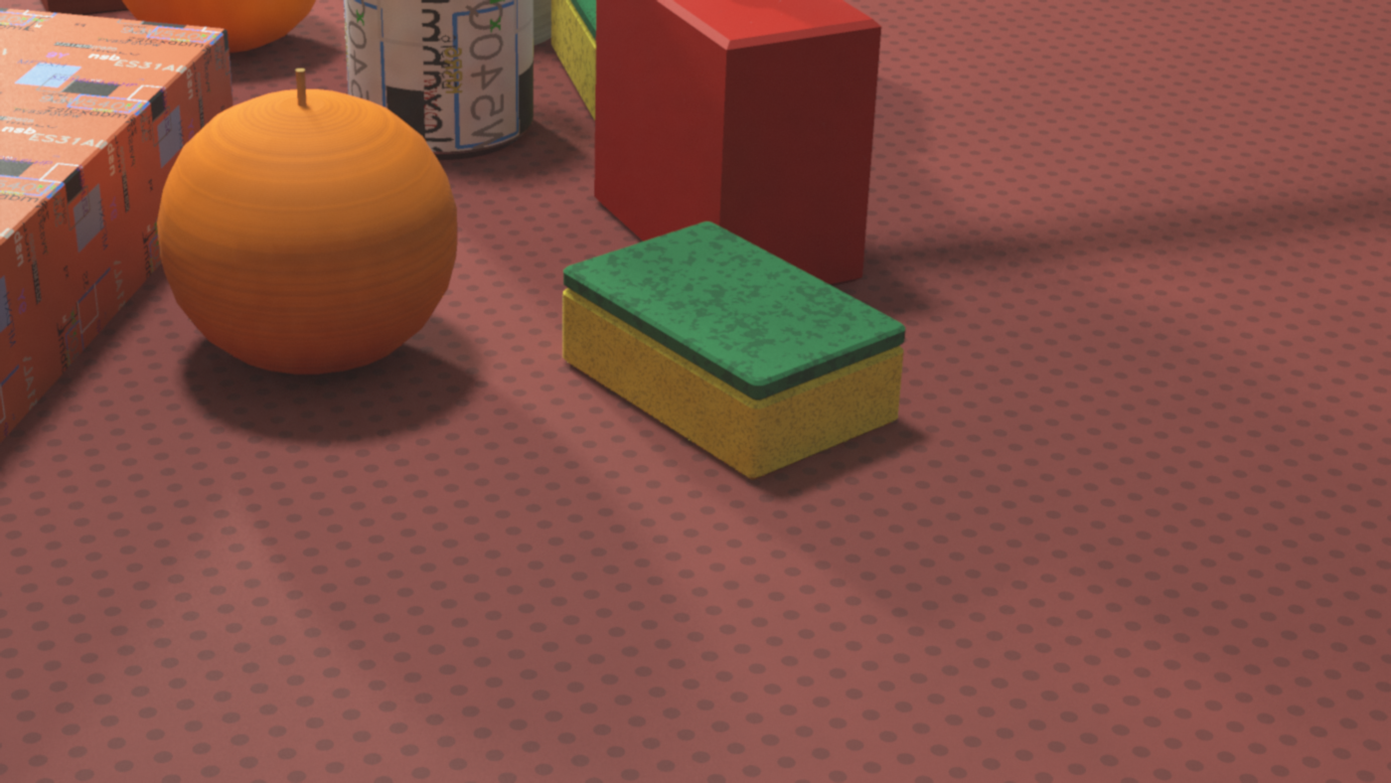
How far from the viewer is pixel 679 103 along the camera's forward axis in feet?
2.213

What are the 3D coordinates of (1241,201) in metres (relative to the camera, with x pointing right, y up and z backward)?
(0.189, 0.066, -0.767)

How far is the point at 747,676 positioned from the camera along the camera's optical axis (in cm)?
51.9

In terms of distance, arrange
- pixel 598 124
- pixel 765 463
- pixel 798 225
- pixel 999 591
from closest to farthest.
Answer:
pixel 999 591, pixel 765 463, pixel 798 225, pixel 598 124

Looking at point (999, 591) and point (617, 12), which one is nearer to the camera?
point (999, 591)

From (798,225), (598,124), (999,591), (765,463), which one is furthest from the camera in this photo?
(598,124)

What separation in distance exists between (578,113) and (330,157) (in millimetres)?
232

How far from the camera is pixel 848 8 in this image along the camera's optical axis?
0.667m

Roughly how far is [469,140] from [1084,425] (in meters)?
0.257

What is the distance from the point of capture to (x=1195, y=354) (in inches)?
26.26

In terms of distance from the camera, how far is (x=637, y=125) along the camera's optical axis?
2.314 ft

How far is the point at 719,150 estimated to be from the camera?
656mm

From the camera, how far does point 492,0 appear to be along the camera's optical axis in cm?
75.1

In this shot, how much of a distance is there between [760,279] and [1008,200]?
162 millimetres

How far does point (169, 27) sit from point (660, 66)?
17.1 centimetres

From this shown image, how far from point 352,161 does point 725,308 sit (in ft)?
0.360

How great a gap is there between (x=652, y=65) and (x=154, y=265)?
168 mm

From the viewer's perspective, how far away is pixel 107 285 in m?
0.657

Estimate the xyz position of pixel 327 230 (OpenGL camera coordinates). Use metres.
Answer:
(-0.098, 0.043, -0.592)

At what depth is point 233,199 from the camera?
1.944 feet

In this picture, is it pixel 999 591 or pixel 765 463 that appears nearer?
pixel 999 591

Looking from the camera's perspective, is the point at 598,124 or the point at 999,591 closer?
the point at 999,591

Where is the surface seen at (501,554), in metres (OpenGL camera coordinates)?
(-0.049, -0.041, -0.560)
